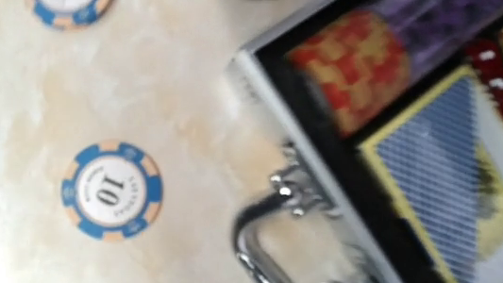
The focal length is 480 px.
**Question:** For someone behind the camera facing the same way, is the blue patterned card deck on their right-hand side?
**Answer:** Yes.

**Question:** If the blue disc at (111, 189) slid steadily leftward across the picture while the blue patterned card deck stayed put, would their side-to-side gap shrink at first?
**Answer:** No.

